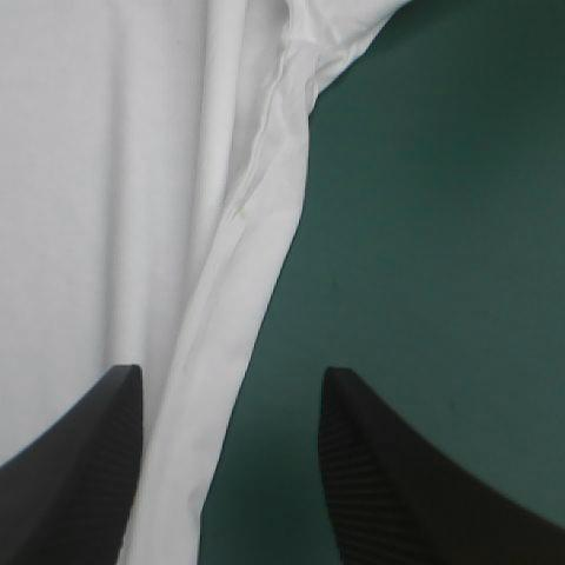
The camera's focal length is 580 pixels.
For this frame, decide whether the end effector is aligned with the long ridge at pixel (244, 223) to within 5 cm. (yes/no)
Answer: yes
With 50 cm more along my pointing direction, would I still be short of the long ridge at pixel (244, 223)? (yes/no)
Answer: no
